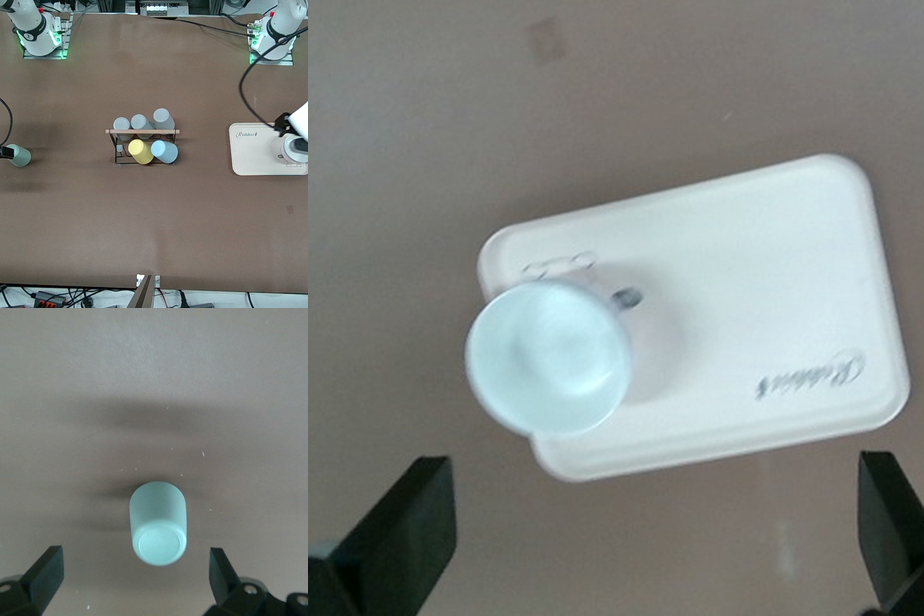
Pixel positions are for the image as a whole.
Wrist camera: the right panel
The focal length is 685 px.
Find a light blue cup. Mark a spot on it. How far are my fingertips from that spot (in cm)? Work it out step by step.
Where the fingertips would meet: at (659, 465), depth ≈ 16.4 cm
Light blue cup: at (551, 356), depth ≈ 53.9 cm
Forward = object depth - fingertip depth = 53.9 - 16.4 = 37.5 cm
Right of the fingertips ≈ -10.9 cm
Down from the fingertips ≈ 5.5 cm
Total distance = sqrt(forward^2 + right^2 + down^2) = sqrt(37.5^2 + (-10.9)^2 + 5.5^2) = 39.4 cm
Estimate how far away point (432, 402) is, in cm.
57.3
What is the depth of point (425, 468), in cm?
14.2
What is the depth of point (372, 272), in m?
0.555
